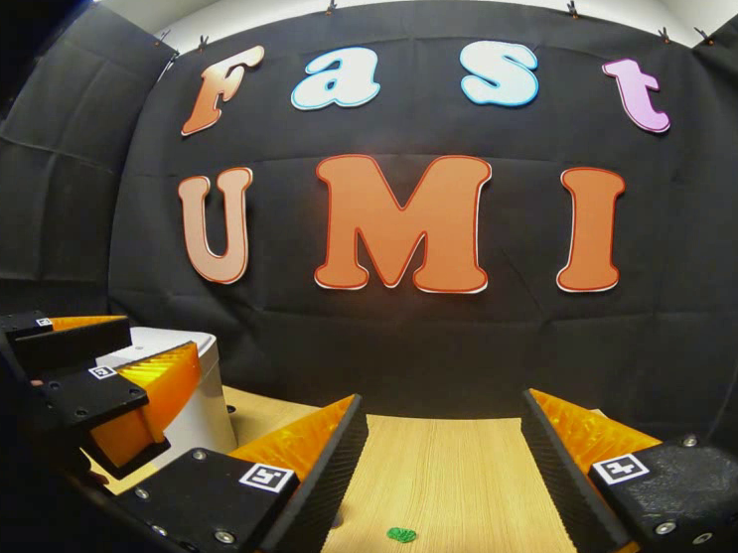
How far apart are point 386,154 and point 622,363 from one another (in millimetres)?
757

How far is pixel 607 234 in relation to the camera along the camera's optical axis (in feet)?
1.62

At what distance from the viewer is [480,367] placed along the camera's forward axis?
622mm

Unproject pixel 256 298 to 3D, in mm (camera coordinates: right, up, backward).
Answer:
(-272, -61, -727)

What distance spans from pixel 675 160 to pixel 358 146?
0.76 meters

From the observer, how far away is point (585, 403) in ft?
1.88

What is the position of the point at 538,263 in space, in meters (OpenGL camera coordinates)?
(0.327, 0.026, -0.546)

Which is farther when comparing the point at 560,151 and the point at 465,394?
the point at 465,394

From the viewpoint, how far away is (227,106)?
2.301 feet

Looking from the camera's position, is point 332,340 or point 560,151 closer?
point 560,151

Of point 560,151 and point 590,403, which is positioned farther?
point 590,403

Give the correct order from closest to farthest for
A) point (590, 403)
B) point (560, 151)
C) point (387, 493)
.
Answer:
1. point (387, 493)
2. point (560, 151)
3. point (590, 403)

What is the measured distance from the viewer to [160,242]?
2.626 feet

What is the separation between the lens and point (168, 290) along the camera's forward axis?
2.666 ft

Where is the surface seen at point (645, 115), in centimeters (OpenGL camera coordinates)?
(62.6, 43.2, -42.8)

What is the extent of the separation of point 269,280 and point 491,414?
2.059ft

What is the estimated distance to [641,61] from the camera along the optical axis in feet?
1.29

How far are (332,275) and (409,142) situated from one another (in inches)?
13.77

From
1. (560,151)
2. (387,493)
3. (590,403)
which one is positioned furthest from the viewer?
(590,403)

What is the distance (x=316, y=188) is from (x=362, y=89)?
0.921 feet

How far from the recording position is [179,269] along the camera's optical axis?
0.79 metres

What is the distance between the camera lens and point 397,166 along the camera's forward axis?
59.1cm

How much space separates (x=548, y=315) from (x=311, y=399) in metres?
0.62
